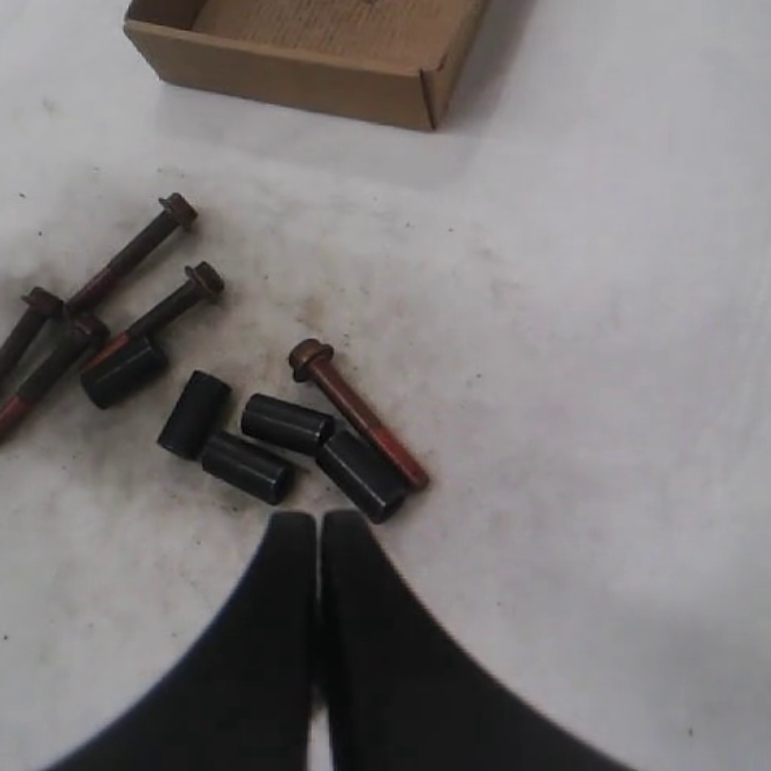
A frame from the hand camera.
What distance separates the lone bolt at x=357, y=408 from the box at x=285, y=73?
Approx. 15.8 centimetres
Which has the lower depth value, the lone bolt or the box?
The lone bolt
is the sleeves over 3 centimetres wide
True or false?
False
